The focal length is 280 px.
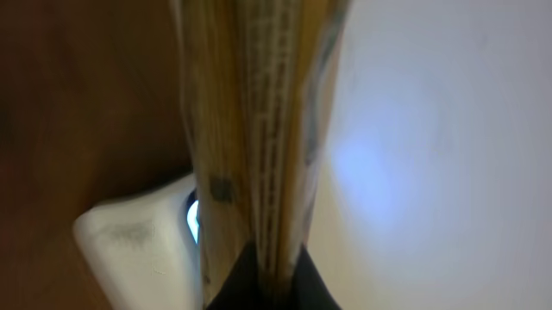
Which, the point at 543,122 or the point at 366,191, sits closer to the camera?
the point at 543,122

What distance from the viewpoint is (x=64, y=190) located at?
17.1 cm

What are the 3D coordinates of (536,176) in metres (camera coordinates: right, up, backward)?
(0.182, -0.016, -0.193)

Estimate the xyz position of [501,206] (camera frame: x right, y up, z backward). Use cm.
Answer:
(17.1, -3.9, -20.7)

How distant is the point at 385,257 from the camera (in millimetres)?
265

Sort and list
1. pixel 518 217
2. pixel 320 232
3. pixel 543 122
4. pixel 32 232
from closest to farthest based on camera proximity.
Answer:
pixel 32 232
pixel 543 122
pixel 518 217
pixel 320 232

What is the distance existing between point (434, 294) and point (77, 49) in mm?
348

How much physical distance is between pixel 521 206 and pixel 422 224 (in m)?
0.07

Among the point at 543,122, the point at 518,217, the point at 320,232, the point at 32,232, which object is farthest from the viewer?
the point at 320,232

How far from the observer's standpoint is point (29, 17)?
0.17 meters

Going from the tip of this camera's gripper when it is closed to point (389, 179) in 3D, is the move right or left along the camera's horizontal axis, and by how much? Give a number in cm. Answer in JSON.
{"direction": "right", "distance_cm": 10.0}

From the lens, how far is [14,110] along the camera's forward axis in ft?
0.51

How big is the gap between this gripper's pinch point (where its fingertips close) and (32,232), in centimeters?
14.9

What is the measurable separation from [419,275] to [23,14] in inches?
13.92

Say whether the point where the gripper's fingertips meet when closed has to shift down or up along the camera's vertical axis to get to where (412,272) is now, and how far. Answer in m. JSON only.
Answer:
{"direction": "down", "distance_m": 0.075}

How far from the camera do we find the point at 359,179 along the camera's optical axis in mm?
253

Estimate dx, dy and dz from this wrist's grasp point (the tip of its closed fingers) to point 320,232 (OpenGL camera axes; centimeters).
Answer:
(4.9, -4.7, -19.6)

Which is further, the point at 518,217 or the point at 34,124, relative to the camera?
the point at 518,217

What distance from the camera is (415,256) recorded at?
0.25 metres

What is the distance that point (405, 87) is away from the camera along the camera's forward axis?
0.21 meters

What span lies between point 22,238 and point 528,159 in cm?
31.9

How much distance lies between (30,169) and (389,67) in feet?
0.81

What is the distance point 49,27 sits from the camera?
17.3cm

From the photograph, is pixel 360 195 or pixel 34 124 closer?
pixel 34 124

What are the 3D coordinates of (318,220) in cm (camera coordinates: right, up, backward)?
(4.6, -6.9, -28.6)

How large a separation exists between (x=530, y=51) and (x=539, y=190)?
3.77 inches

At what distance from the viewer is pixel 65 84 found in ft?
0.58
